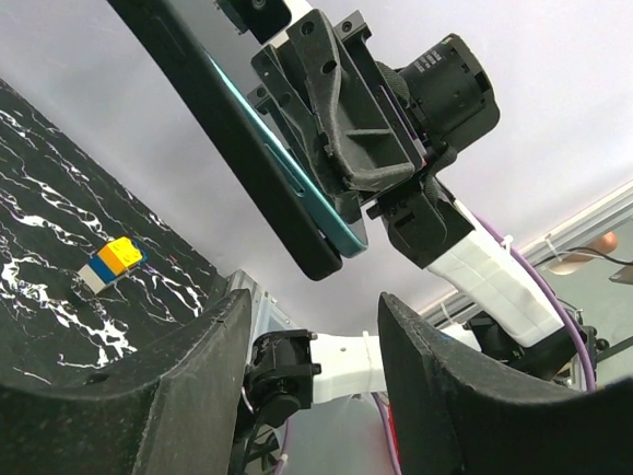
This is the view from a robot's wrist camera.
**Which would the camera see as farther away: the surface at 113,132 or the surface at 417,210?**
The surface at 113,132

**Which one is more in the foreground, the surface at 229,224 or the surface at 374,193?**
The surface at 374,193

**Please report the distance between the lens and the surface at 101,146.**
633 millimeters

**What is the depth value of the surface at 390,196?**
327 millimeters

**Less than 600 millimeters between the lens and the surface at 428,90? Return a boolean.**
True

